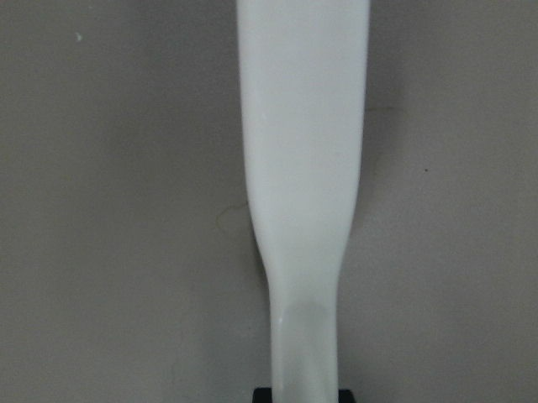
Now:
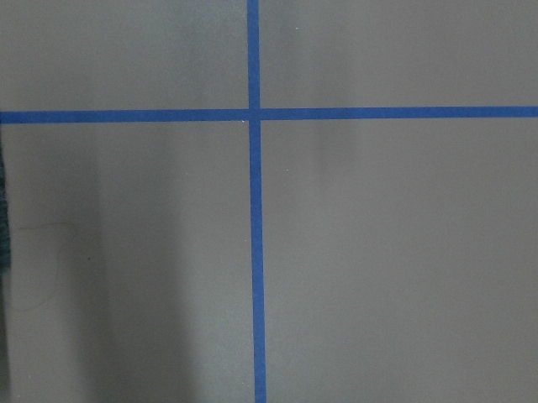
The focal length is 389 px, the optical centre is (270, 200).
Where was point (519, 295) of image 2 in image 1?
out of view
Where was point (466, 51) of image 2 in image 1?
out of view
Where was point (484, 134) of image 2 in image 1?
out of view
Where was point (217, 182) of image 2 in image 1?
out of view
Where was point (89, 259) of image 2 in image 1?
[427, 172]
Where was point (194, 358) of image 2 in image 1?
out of view
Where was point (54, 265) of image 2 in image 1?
[368, 183]
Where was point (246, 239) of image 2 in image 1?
out of view
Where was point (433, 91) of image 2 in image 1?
out of view
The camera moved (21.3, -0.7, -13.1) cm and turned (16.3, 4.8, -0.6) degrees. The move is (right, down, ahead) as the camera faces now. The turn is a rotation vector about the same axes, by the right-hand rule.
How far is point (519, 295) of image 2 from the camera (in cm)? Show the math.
In image 1: out of view, so can't triangulate
Depth ≈ 35.6 cm
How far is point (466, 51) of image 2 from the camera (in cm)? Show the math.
In image 1: out of view, so can't triangulate
Depth ≈ 34.3 cm
